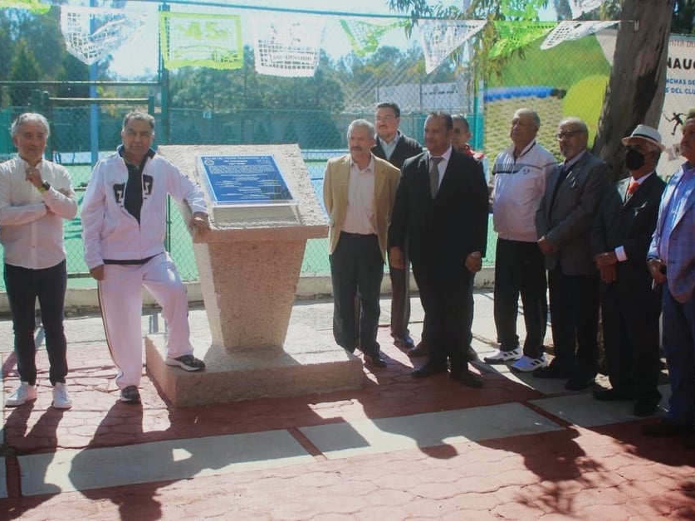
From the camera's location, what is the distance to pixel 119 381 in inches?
227

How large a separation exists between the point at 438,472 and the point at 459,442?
1.68 feet

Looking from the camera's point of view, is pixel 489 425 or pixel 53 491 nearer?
pixel 53 491

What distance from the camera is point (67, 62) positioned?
23.2 m

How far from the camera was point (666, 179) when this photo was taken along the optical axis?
9.50 metres

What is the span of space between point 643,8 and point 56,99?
5.05 m

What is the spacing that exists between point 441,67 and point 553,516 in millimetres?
6122

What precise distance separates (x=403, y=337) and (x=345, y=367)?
1.43 metres

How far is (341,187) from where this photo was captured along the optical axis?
664 centimetres

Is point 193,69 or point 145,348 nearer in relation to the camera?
point 145,348

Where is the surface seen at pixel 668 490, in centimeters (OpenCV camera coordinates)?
(168, 121, 455)

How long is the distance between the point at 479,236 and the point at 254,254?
1647 millimetres

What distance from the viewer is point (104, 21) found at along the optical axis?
23.4ft

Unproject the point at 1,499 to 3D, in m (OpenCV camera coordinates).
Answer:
(-1.71, 1.18, 4.19)

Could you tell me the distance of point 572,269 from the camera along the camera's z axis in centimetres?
624

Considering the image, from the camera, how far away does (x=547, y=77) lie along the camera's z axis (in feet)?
29.6

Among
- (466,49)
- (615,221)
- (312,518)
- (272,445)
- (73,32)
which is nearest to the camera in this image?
(312,518)

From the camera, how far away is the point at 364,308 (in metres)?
6.76

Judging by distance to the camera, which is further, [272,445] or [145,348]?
[145,348]

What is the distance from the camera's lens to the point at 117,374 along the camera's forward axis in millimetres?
6095

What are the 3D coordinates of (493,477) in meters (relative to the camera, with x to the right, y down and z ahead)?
(0.79, 1.18, 4.66)

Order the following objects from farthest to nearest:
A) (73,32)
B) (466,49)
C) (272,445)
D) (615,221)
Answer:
1. (466,49)
2. (73,32)
3. (615,221)
4. (272,445)

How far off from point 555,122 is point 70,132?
5.13 m
